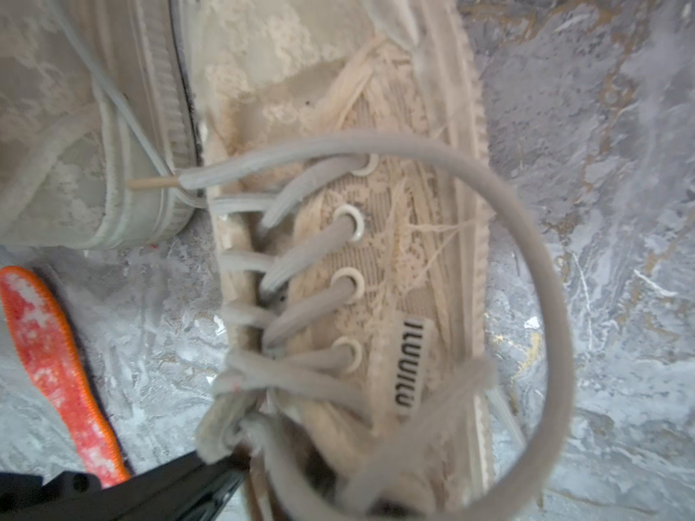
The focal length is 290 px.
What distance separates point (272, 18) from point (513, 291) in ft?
0.44

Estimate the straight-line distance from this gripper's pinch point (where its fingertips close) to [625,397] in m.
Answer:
0.13

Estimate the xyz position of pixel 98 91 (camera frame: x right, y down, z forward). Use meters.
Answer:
(-0.098, -0.063, 0.117)

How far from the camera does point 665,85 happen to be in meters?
0.10

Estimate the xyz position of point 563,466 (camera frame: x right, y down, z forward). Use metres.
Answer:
(0.112, 0.099, 0.148)

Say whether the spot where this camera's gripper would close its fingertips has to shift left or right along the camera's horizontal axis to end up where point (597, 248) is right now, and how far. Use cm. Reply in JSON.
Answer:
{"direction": "right", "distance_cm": 10.0}

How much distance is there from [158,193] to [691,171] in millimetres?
224

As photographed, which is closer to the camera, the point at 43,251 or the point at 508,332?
the point at 508,332

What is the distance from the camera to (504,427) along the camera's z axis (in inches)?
5.96

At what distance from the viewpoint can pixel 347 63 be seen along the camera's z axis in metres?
0.08

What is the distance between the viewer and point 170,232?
173mm

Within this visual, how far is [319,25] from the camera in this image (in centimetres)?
8.1

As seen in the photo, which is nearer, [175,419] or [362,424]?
[362,424]

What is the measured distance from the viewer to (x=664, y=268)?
0.11 metres

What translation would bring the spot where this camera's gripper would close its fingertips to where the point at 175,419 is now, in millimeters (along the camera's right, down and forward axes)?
(-143, 72, 148)

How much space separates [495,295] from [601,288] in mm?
41

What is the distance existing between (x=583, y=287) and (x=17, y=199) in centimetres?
22.9

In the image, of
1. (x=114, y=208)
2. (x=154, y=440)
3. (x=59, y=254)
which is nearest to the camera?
(x=114, y=208)

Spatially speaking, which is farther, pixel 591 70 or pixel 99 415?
pixel 99 415

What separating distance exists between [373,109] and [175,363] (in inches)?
9.00

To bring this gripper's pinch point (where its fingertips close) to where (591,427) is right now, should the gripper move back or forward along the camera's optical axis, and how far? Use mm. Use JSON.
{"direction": "forward", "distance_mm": 42}

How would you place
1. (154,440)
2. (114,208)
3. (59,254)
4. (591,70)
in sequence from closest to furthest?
(591,70)
(114,208)
(59,254)
(154,440)

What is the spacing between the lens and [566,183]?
0.11m

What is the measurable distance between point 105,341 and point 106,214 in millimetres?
161

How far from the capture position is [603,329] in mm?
125

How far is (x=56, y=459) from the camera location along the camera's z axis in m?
0.34

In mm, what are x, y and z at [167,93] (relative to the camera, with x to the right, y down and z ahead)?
(-85, -74, 139)
